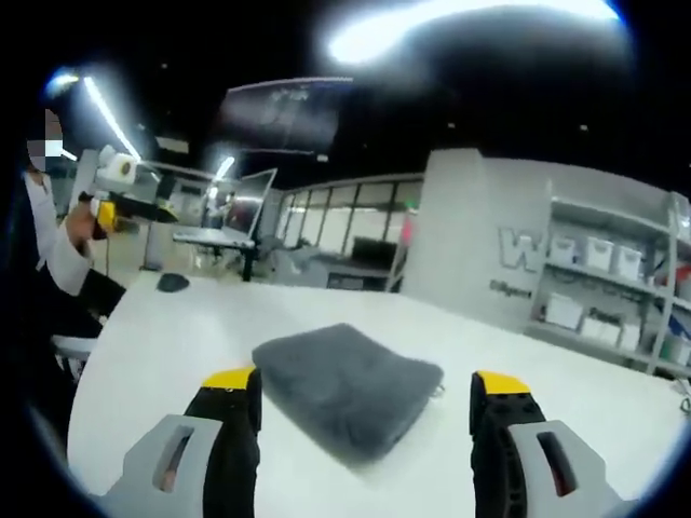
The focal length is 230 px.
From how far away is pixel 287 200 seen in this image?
5.617m

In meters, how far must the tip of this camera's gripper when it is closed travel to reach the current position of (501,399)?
0.074

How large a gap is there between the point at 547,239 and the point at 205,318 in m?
2.310

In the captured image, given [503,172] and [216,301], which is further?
[503,172]

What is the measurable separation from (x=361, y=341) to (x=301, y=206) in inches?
221.21

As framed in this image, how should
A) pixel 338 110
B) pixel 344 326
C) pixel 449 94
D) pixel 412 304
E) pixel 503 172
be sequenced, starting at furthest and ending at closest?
pixel 503 172
pixel 449 94
pixel 412 304
pixel 338 110
pixel 344 326

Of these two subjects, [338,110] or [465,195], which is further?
[465,195]

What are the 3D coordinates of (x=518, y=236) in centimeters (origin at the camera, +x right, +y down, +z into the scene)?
(188.7, -38.0, 225.7)

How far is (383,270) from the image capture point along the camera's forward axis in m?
3.067

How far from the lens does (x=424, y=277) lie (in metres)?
3.039

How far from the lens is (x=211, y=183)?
14.068ft

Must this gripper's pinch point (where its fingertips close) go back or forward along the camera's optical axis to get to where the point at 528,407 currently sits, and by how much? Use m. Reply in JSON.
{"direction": "back", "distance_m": 0.067}

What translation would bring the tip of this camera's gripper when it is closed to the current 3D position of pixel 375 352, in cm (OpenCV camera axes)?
(0.8, 5.6, 16.4)

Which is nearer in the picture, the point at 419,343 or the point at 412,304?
the point at 419,343

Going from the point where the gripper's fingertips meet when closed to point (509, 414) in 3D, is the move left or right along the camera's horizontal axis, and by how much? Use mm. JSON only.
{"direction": "right", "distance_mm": 45}

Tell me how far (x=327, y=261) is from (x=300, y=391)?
2.337 metres

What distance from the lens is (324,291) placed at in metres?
0.847

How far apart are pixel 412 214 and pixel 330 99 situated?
275.4cm

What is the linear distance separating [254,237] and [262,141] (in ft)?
1.113

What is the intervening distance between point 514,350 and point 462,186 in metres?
2.752

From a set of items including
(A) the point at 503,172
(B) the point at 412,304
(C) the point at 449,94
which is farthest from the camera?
(A) the point at 503,172

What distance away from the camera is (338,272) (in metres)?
2.417

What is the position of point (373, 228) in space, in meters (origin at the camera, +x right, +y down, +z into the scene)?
(0.238, -0.771, 4.335)

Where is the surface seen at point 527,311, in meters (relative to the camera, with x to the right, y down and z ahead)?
(1.910, 0.489, 2.096)

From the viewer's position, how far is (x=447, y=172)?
2.907 metres

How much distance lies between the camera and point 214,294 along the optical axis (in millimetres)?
486

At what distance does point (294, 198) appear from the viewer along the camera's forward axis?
222.19 inches
